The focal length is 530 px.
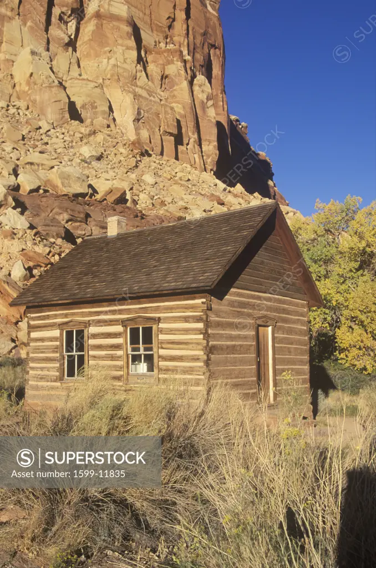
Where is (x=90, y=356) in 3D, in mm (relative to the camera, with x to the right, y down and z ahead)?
(-2547, 1884, 13867)

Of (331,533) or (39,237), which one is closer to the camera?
(331,533)

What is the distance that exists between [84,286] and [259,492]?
33.0ft

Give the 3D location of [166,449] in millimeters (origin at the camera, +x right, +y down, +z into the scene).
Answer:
(-273, 2106, 6801)

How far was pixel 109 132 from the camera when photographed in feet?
172

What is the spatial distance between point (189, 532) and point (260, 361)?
9034 millimetres

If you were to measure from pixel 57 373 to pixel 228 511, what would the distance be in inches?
408

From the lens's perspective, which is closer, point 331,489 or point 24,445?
point 331,489

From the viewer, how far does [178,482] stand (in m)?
6.38

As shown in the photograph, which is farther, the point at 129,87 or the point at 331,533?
the point at 129,87

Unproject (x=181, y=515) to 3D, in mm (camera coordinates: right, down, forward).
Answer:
(-70, 2541, 5848)

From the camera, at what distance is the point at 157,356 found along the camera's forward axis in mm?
12539

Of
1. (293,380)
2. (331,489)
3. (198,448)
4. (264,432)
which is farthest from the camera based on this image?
(293,380)

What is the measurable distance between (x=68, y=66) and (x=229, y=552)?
58800mm

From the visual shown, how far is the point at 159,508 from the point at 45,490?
1294 millimetres

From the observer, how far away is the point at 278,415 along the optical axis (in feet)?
25.9

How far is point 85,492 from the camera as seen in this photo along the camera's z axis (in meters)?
5.94

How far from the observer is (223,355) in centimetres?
1222

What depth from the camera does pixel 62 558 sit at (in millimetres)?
5227

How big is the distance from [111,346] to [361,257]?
12630 mm

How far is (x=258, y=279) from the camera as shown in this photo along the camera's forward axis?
1369 centimetres

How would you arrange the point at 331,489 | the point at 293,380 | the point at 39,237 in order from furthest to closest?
the point at 39,237
the point at 293,380
the point at 331,489

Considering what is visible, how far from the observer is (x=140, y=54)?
63.6 metres
